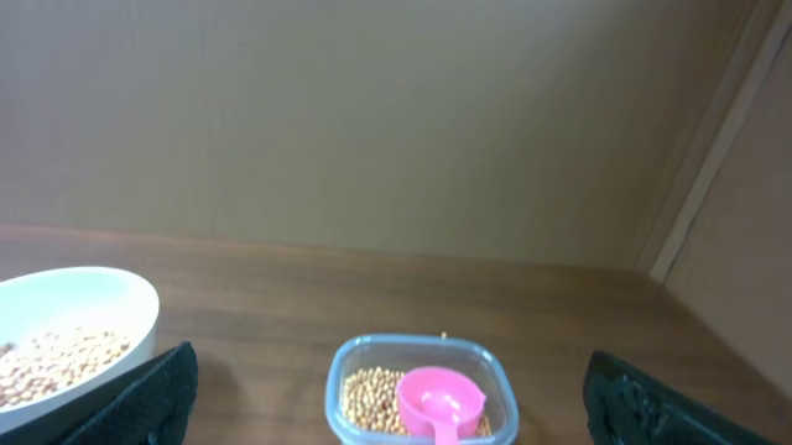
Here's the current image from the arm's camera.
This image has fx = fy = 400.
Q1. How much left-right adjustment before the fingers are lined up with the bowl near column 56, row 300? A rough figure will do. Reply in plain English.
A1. Lining my fingers up with the bowl near column 56, row 300 takes a sideways move of 32 centimetres left.

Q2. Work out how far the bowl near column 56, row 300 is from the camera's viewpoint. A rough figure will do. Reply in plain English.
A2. From where the picture was taken, the bowl near column 56, row 300 is about 38 centimetres away.

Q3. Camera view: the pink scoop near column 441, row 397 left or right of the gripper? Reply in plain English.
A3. To bring the tool in line with the pink scoop near column 441, row 397, nudge it right.

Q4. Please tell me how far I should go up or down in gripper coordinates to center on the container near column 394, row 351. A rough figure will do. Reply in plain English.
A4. The up/down offset of the container near column 394, row 351 from the tool axis, in the gripper frame, is 21 centimetres down.

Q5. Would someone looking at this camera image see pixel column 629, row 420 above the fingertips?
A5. No.

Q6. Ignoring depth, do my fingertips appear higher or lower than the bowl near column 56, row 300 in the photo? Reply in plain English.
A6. In the photo, the fingertips appear lower than the bowl near column 56, row 300.

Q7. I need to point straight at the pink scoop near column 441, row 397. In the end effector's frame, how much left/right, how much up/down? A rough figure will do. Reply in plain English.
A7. To line the gripper up with the pink scoop near column 441, row 397 in its own frame, it should move 4 centimetres right and 23 centimetres down.

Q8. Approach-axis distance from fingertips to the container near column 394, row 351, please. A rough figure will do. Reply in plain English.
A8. For the fingertips to be even with the container near column 394, row 351, the arm must advance 24 centimetres.

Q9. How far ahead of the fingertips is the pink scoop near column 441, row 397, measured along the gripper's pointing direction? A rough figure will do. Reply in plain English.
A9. Projected onto the approach axis, the distance from the fingertips to the pink scoop near column 441, row 397 comes to 20 centimetres.

